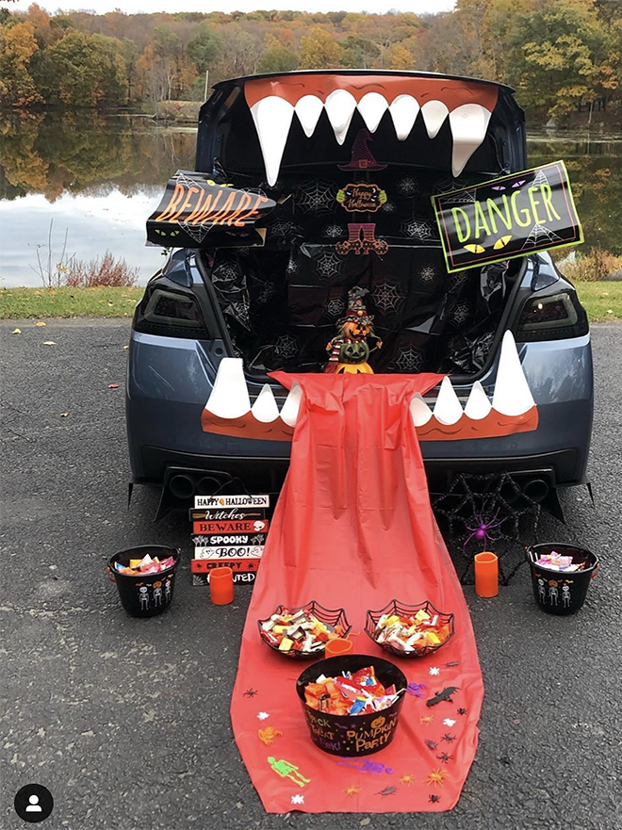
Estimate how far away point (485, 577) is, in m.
3.047
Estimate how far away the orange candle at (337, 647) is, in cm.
257.2
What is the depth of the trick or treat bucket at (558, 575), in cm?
288.3
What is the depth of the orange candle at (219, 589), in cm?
300.4
